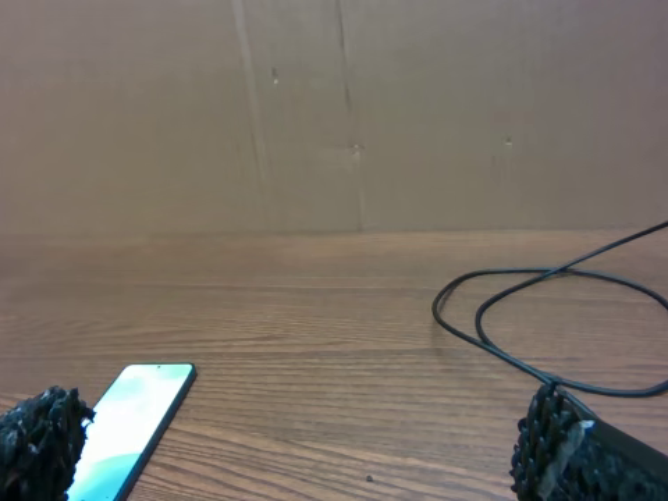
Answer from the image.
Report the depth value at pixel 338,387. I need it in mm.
375 millimeters, roughly.
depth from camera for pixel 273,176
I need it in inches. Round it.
26 inches from the camera.
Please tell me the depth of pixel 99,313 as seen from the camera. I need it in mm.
Close to 542 millimeters.
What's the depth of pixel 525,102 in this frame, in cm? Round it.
About 54 centimeters.
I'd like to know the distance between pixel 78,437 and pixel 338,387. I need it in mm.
Roughly 298 millimeters in a straight line.
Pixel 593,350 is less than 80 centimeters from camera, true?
yep
